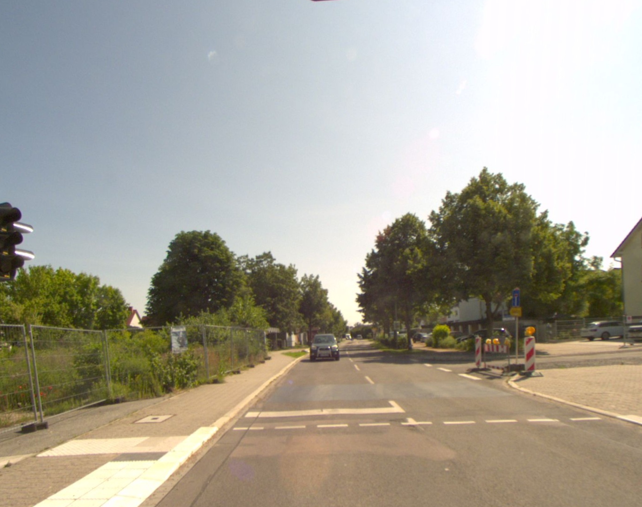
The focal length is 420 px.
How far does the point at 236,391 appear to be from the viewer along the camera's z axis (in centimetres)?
1225

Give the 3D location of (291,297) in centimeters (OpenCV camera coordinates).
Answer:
(-442, 664, 6278)

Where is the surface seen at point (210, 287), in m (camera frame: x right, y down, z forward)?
(-12.64, 3.86, 48.07)

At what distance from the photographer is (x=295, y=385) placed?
13607 mm

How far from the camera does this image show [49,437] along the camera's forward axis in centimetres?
727

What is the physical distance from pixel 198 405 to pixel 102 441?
11.9 ft

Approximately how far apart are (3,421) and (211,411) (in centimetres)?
606

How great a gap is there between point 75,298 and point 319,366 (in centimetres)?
4824

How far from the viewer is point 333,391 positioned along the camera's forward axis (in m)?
11.6

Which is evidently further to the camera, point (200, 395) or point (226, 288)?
point (226, 288)

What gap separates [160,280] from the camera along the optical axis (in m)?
50.6

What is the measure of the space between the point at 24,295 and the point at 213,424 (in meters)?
56.2

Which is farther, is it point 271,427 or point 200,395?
point 200,395

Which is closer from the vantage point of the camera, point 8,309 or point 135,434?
point 135,434

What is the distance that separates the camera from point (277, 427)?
7330 millimetres

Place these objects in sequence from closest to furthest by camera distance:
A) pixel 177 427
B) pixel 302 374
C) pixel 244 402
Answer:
pixel 177 427, pixel 244 402, pixel 302 374

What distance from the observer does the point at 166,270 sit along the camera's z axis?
51593 mm

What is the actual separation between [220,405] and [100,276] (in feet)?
197

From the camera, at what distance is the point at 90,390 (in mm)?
11920

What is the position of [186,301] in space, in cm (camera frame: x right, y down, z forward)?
(-1503, 532, 4693)

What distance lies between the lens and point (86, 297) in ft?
193

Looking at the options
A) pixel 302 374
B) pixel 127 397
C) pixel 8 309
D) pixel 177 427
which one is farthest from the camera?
pixel 8 309

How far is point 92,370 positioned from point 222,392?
388 cm
